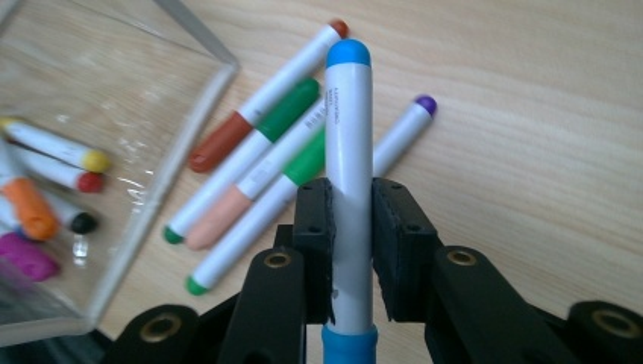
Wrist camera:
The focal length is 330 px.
1. What's the camera's distance to the blue marker at (x=349, y=114)?
9.9 cm
2. How much distance lies between the surface at (x=149, y=282) and the blue marker at (x=349, y=114), point to point?
18.3 cm
3. I'd like the distance from the camera to the surface at (x=445, y=326).
6.6 cm
4. Which is the far one, the surface at (x=275, y=135) or the surface at (x=311, y=217)?
the surface at (x=275, y=135)
5. What's the length of the vector from the surface at (x=507, y=199) to the surface at (x=611, y=238)?
5.1 cm
